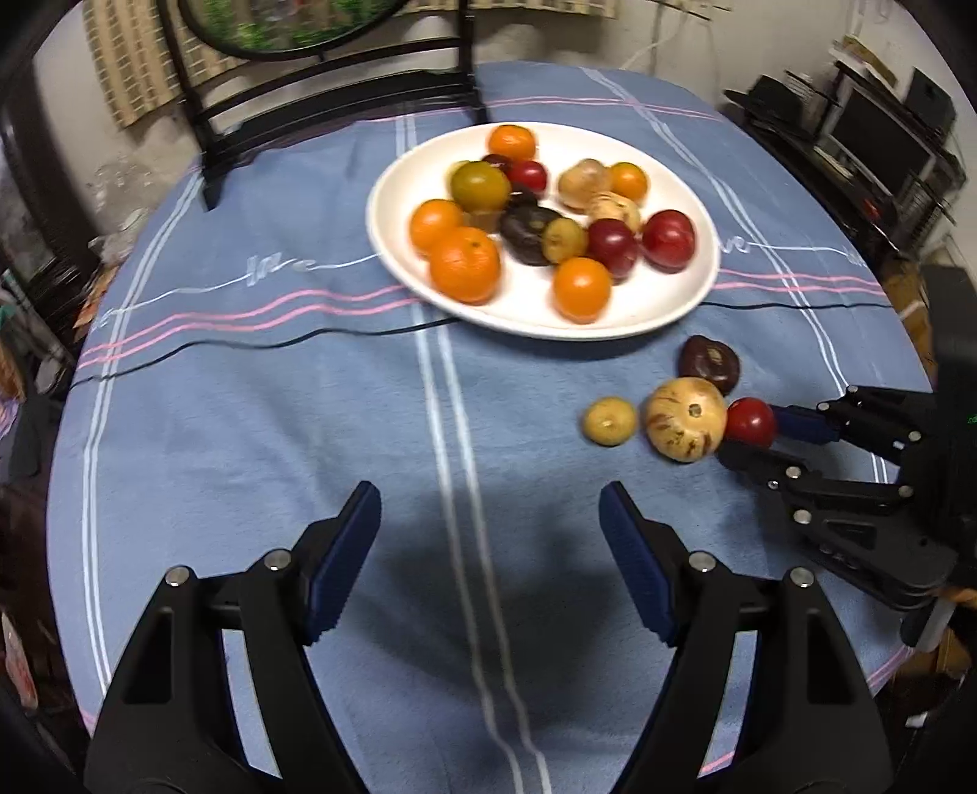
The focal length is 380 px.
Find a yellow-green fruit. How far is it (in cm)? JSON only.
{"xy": [609, 422], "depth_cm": 17.6}
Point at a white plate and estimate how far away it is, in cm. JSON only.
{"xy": [653, 298], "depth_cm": 22.2}
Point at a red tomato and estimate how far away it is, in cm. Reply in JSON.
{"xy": [751, 420], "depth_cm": 16.0}
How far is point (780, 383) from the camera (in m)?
0.202
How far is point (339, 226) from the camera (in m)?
0.269
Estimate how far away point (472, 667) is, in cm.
13.3
